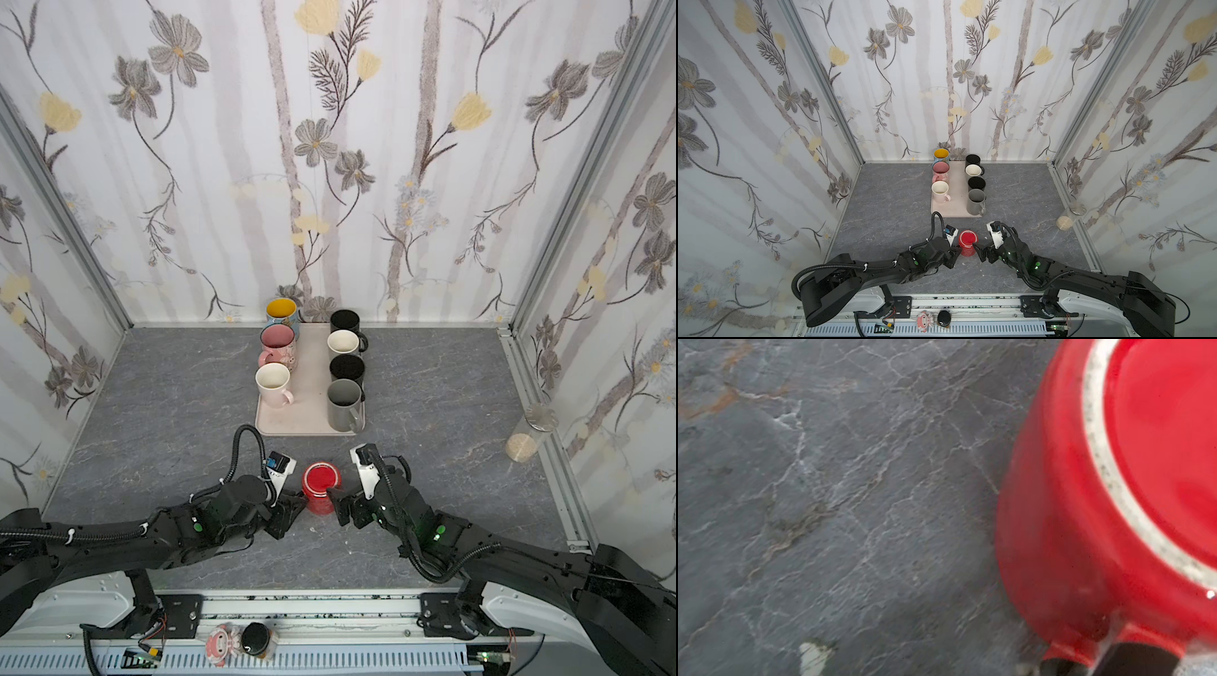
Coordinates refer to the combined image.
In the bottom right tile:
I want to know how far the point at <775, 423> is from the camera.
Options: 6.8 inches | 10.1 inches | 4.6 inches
6.8 inches

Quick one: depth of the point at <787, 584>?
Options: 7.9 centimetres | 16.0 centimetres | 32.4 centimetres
16.0 centimetres

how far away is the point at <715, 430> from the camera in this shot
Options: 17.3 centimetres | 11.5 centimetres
17.3 centimetres

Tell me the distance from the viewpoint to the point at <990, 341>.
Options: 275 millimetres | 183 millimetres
183 millimetres

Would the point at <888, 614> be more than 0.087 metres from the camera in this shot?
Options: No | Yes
Yes

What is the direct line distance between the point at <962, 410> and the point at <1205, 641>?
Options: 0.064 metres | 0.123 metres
0.123 metres

